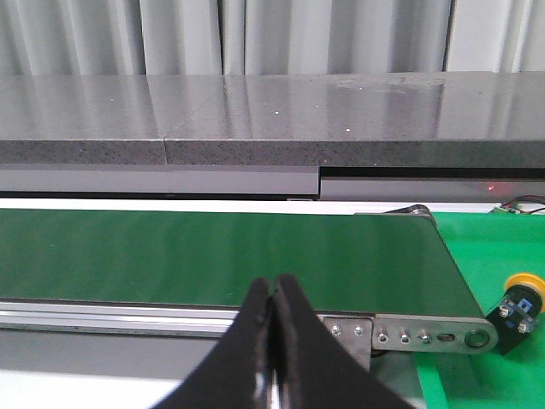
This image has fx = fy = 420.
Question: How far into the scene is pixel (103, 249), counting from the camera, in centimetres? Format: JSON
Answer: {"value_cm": 39.0}

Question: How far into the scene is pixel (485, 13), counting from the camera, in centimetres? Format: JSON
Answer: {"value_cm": 108.5}

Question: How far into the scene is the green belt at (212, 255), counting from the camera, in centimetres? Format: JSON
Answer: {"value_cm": 37.2}

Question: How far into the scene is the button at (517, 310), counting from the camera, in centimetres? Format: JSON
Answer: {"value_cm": 33.9}

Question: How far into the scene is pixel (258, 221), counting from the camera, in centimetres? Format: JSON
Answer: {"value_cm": 42.5}

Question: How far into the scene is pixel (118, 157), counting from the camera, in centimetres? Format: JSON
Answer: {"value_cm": 61.3}

